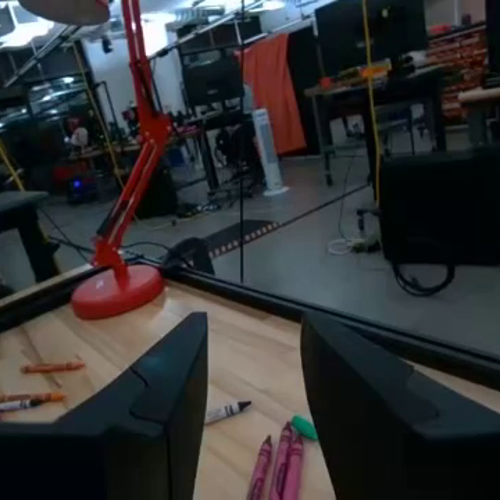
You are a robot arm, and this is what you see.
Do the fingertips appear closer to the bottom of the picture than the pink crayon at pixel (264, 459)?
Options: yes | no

no

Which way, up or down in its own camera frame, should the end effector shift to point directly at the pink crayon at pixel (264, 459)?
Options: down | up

down

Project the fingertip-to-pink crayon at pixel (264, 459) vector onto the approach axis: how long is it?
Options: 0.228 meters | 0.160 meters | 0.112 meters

0.160 meters

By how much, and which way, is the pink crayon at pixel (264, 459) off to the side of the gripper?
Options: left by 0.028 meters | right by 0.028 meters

right by 0.028 meters

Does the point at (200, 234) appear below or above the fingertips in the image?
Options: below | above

above

